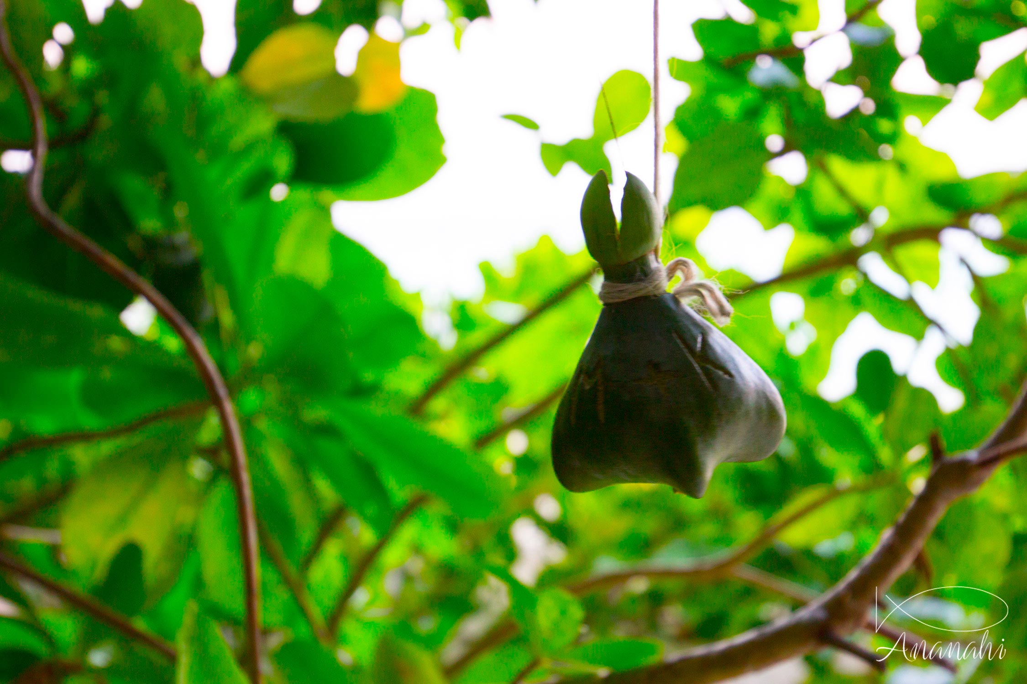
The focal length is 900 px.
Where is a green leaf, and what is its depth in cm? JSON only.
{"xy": [415, 456], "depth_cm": 56.0}
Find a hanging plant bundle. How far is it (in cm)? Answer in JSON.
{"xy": [657, 368], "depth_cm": 32.6}
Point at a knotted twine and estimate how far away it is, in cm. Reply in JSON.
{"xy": [680, 290], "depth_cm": 35.6}
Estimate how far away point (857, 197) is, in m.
0.729
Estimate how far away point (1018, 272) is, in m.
0.706
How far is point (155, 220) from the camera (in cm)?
66.2
